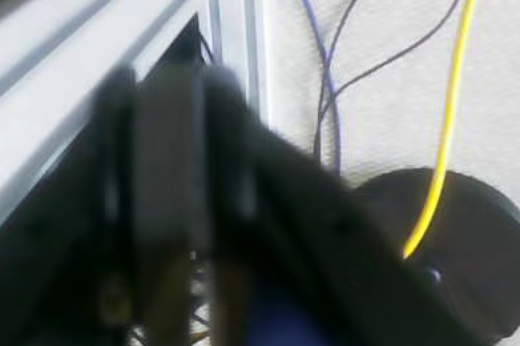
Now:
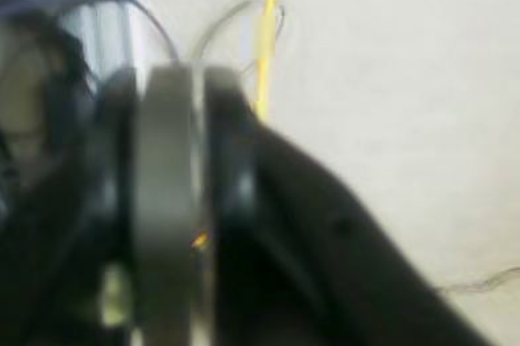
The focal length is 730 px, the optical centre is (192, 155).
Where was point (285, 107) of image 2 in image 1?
[455, 84]
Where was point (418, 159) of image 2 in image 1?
out of view
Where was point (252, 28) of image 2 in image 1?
out of view
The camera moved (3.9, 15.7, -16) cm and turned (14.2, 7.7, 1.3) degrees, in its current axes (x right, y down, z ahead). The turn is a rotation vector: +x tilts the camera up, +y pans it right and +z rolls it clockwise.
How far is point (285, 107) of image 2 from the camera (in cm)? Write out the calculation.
In image 1: (455, 84)
Lens distortion: small
Corrected for the turn = (455, 84) rotated by (-14.2, -7.7, -1.3) degrees = (350, 261)
Parallax in y = 261 - 107 = 154 px
Pixels from centre = 261 - 155 = 106 px
Depth = (focal length · move down - pixels from centre · move ahead) / parallax = (730 · 15.7 - 106 · (-16)) / 154 = (11461 - (-1696)) / 154 = 13157 / 154 = 85.4 cm
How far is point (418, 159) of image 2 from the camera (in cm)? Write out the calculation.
In image 1: out of view, so can't triangulate
Estimated depth ≈ 85.5 cm
